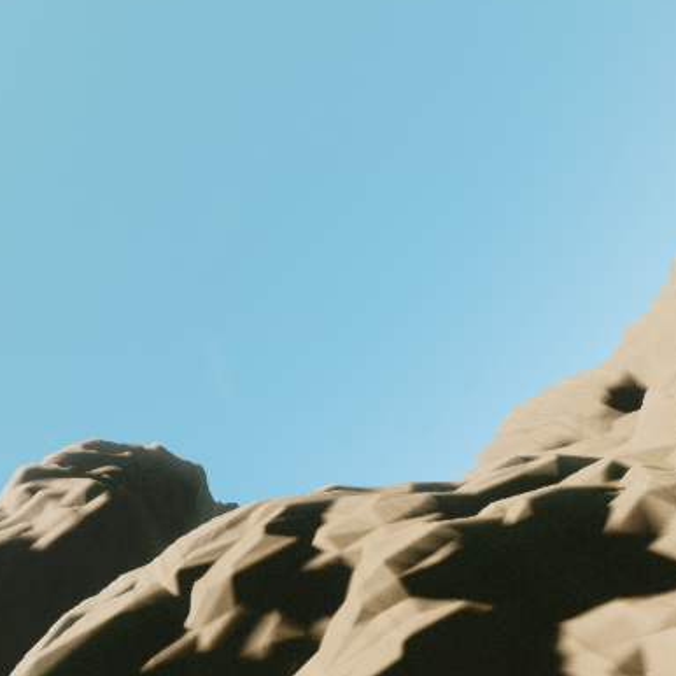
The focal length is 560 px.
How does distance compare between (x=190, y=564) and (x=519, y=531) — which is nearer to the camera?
(x=519, y=531)

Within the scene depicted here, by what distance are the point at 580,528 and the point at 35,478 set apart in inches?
1461

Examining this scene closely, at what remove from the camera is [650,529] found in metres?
10.9

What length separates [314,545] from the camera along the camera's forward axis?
13095mm

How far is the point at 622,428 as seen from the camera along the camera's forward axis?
80.3ft

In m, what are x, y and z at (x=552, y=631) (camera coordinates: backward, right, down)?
(-9.63, 3.61, 5.09)

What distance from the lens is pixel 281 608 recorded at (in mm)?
11732

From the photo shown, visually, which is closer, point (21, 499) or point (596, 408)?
point (596, 408)

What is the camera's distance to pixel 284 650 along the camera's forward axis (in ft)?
36.4

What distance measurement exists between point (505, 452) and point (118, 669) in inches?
883

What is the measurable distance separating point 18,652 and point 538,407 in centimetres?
2931

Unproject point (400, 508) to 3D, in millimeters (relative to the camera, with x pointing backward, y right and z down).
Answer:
(-13085, 1384, 4105)

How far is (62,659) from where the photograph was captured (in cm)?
1113

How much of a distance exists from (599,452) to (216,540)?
54.7ft

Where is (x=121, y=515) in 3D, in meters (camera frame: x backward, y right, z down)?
(-31.32, -13.09, 10.82)

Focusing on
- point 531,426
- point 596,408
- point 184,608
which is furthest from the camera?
point 531,426

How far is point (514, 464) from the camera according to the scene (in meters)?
15.9

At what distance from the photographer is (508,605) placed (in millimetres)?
10157

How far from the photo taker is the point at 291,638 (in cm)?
1121

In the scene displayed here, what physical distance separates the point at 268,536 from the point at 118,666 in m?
4.48

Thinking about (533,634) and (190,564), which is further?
(190,564)

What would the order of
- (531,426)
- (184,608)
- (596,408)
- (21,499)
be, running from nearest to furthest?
(184,608) < (596,408) < (531,426) < (21,499)

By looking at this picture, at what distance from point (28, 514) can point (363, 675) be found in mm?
30846
